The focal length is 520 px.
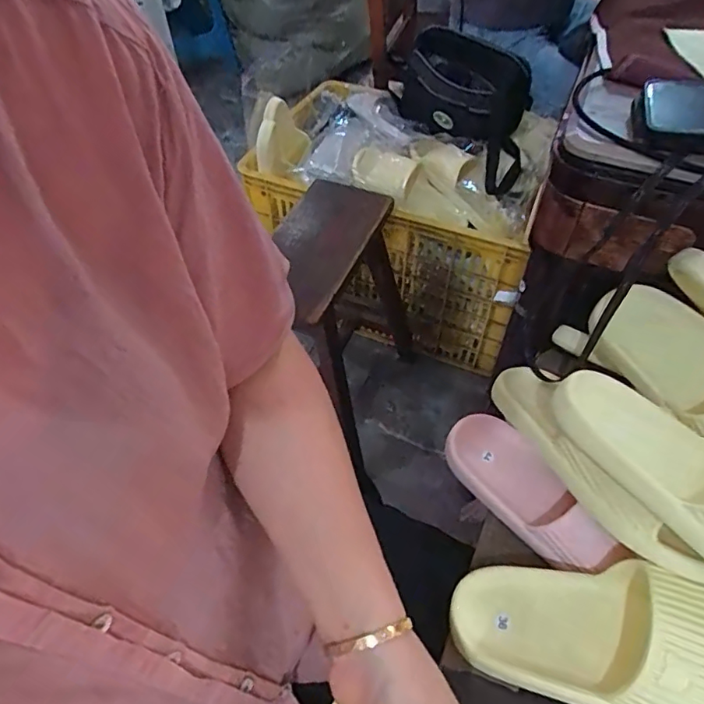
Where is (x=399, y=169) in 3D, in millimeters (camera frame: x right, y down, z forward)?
(89, -343, 969)

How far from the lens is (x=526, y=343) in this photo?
642 millimetres

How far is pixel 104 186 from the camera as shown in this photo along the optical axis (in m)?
0.23

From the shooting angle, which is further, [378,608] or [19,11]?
[378,608]

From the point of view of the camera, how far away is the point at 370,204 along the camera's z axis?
3.076 ft

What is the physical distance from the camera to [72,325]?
22.5 centimetres

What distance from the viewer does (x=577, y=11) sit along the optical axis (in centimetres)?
127.9

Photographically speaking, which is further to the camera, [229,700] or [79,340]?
[229,700]

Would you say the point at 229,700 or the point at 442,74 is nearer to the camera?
the point at 229,700

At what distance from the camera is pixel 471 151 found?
1023 mm

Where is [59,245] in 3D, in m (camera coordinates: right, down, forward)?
(-0.119, -0.044, 0.218)

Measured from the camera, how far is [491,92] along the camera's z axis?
102.1cm

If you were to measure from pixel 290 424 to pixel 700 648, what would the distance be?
313 millimetres

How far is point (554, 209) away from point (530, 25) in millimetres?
845

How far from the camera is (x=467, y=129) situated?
1.05 m

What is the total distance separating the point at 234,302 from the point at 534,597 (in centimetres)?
33.9

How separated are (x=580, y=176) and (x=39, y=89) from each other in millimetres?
411

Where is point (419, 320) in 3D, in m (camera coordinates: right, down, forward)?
(0.159, -0.075, 1.218)

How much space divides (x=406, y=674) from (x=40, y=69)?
0.34 meters

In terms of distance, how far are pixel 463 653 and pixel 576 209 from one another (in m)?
0.40

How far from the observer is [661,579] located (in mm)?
366

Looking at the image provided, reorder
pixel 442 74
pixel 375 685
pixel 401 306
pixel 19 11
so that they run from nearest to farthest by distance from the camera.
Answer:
pixel 19 11, pixel 375 685, pixel 442 74, pixel 401 306

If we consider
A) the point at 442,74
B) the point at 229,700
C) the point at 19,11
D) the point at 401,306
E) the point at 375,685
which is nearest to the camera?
the point at 19,11
